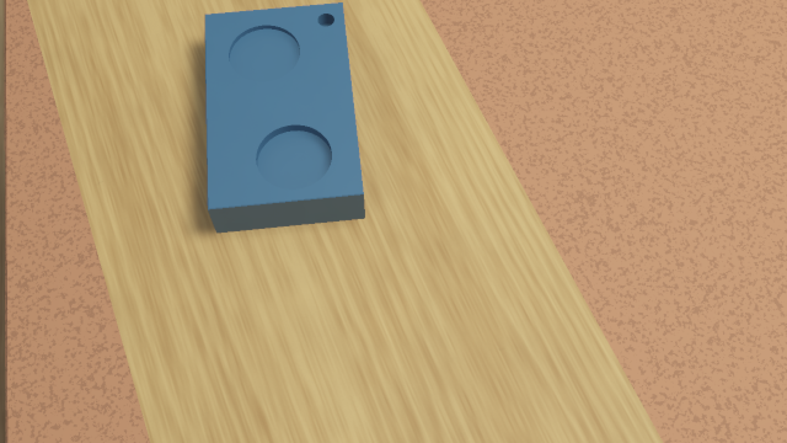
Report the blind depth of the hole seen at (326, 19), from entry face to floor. around 1.0 centimeters
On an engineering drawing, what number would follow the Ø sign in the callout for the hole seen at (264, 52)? around 4.4 centimeters
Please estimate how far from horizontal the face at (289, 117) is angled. around 0 degrees
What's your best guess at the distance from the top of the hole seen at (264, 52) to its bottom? around 0.4 centimeters
